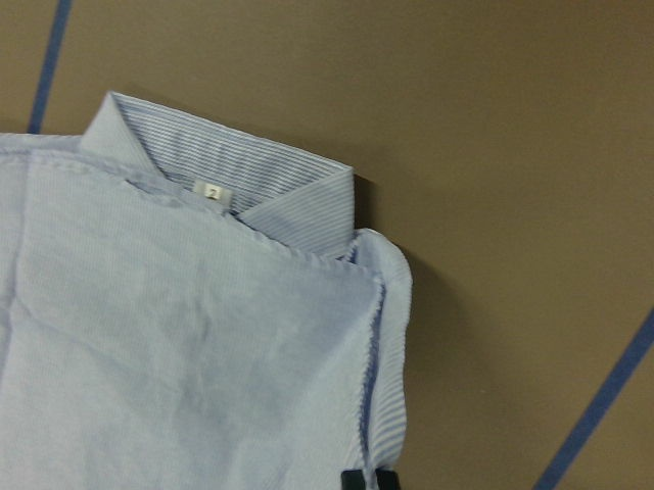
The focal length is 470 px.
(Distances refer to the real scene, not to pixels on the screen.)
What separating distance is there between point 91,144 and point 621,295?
1.077 ft

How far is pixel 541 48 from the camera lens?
0.795 feet

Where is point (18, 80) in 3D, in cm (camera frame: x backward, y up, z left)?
(-31.4, 10.9, 20.6)

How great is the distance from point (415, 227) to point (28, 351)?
0.287m

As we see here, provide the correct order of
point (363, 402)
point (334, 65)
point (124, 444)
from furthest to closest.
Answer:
point (124, 444) > point (334, 65) > point (363, 402)

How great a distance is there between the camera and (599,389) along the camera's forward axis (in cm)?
26.3

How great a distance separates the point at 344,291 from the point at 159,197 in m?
0.132

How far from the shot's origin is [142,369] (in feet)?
1.061

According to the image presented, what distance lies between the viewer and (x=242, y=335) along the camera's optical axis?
293 millimetres

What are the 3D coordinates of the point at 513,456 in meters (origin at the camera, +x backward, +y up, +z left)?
(-0.280, -0.127, -0.110)

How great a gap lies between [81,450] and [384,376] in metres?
0.283

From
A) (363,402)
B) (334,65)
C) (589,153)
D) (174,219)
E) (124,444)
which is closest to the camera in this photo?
(363,402)

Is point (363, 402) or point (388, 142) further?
point (388, 142)

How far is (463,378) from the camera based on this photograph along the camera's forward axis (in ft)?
0.916

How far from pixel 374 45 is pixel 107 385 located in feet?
0.935

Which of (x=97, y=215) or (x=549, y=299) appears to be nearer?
(x=549, y=299)

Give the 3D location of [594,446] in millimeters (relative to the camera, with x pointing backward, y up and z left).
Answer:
(-268, -116, -151)

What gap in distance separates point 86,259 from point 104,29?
0.149m

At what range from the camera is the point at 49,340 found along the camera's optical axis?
0.334 m

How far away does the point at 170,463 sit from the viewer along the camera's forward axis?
0.329 meters

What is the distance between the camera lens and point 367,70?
0.867ft

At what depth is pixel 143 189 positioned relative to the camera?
0.298 metres

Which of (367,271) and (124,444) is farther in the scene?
(124,444)
